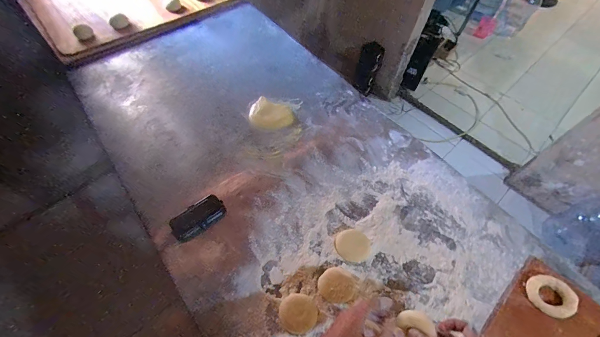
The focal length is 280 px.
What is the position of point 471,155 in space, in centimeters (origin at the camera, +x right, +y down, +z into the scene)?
(120.7, -9.5, 197.9)

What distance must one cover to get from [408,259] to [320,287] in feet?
0.628

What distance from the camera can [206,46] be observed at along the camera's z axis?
0.962 meters

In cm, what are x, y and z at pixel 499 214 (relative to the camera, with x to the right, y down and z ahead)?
(45.0, 10.3, 63.2)

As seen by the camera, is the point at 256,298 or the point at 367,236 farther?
the point at 367,236

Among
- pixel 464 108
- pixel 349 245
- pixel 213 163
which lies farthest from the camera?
pixel 464 108

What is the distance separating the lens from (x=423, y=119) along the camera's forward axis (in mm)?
2204

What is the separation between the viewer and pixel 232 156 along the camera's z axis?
68.3 centimetres

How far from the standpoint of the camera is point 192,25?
1043 millimetres

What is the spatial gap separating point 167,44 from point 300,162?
2.200 ft

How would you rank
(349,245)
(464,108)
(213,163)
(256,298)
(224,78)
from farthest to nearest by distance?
(464,108) → (224,78) → (213,163) → (349,245) → (256,298)

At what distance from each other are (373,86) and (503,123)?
3.283ft

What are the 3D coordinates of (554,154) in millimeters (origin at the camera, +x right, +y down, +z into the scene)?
(1422, -79, 1569)

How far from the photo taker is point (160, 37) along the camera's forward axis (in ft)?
3.366

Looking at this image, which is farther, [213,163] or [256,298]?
[213,163]

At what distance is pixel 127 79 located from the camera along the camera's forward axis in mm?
858

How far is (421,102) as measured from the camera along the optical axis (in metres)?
2.276

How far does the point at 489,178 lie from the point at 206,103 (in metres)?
1.876

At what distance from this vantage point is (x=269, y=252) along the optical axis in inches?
22.34

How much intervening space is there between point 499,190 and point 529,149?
435 millimetres

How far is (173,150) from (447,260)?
26.19 inches

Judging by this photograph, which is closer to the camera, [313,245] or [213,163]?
[313,245]

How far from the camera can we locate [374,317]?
0.462m
